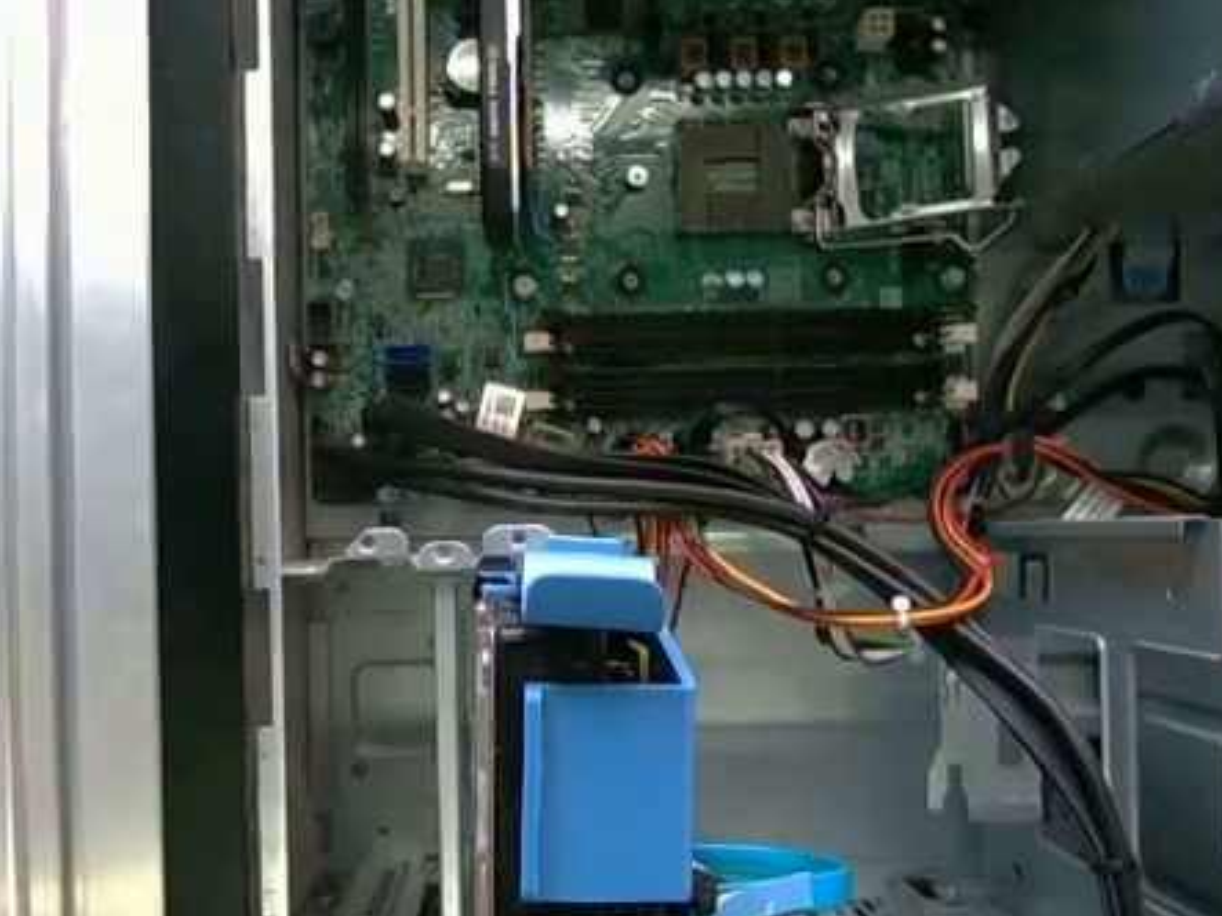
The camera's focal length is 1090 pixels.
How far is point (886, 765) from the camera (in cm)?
41.5
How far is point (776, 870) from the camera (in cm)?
28.0
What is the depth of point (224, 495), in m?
0.244
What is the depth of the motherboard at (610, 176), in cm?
38.7
